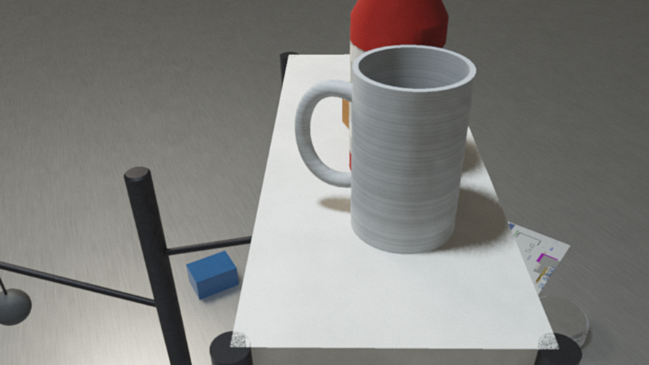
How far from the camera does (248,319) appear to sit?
29.2cm

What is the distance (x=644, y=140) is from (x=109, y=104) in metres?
1.35

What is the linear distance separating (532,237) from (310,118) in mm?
805

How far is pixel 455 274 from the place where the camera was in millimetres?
318

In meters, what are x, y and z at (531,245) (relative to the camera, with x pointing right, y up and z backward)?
(0.368, -0.113, -1.012)

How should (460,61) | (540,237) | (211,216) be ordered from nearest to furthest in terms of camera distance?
(460,61), (540,237), (211,216)

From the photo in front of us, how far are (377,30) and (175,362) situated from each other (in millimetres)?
461

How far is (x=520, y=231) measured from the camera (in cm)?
104.7

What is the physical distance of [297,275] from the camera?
1.045ft

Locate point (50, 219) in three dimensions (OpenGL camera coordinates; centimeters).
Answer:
(-53.1, -7.1, -110.0)

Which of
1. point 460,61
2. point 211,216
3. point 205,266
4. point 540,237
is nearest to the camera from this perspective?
point 460,61

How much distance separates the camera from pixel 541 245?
1013mm

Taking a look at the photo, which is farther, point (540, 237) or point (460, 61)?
point (540, 237)

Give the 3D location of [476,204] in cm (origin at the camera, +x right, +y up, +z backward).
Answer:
(10.0, -1.5, -37.3)

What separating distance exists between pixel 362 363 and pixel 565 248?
82.9 cm

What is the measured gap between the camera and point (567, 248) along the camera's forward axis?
1.00 metres

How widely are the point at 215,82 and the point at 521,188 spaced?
917 mm

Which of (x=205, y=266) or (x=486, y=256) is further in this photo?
(x=205, y=266)

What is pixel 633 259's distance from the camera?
977 mm

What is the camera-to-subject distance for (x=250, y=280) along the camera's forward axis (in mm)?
316

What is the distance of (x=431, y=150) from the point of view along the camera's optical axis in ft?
0.97

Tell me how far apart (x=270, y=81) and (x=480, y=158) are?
128.2 centimetres

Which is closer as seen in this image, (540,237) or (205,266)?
(205,266)
